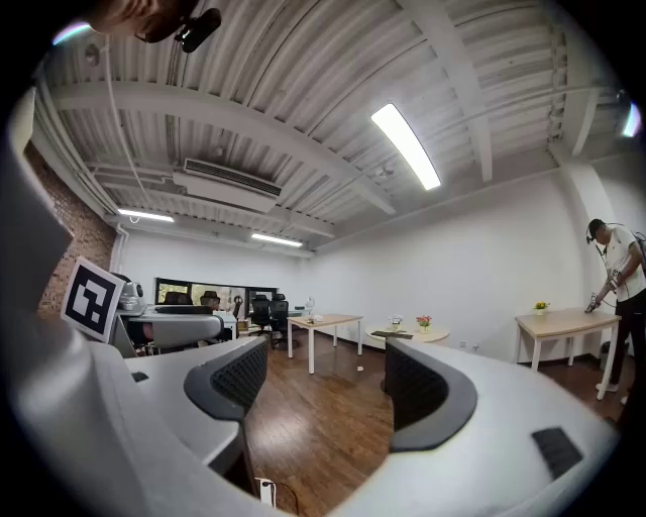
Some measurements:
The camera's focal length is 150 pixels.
Q: How far away from the viewer does the point at (368, 394) sit?
A: ~144cm
Q: What distance is there between the point at (268, 394) and the point at (283, 292)?
A: ~377cm
Q: whether the point at (268, 394) is farther from the viewer than the point at (452, 295)
A: no
Q: Depth to the point at (297, 365), please.
A: ~226cm
Q: Compute the depth of the point at (213, 218) in camera coordinates.
A: ~347cm
